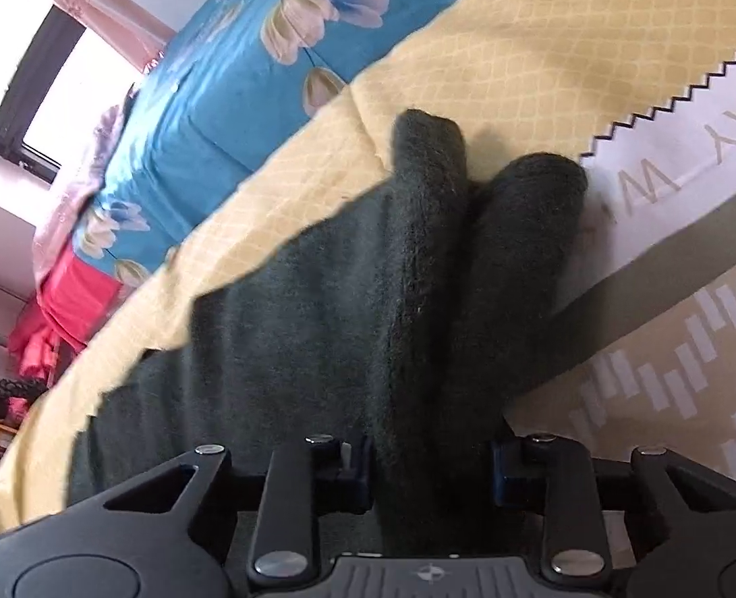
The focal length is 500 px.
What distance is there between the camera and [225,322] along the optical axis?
0.863ft

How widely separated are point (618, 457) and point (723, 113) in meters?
0.130

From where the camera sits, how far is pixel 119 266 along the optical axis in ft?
3.112

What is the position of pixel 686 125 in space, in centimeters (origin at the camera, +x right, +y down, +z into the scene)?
(11.6, -6.6, 15.2)

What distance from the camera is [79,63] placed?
1405mm

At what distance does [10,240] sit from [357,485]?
7.305 ft

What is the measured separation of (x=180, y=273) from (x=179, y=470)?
34.5 cm

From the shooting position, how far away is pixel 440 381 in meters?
0.127

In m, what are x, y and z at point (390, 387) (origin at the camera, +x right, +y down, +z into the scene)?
(0.005, 0.023, 0.127)

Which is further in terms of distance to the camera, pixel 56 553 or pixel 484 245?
pixel 484 245

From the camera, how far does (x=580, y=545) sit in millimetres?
58

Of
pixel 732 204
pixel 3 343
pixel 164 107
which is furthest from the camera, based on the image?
pixel 3 343

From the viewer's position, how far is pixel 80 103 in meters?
1.541

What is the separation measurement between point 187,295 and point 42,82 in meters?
1.691

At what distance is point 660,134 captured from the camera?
15.8 cm

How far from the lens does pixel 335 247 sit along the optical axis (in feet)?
0.765

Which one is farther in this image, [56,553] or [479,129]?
[479,129]

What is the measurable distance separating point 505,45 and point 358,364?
179 mm

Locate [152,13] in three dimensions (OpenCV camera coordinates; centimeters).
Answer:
(-64.8, -81.0, 119.2)

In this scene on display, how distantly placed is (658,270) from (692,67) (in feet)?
0.301

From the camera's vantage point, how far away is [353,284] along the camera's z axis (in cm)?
21.2

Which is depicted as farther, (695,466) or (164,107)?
(164,107)

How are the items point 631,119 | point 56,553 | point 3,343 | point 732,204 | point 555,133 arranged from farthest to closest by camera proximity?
point 3,343
point 555,133
point 631,119
point 732,204
point 56,553
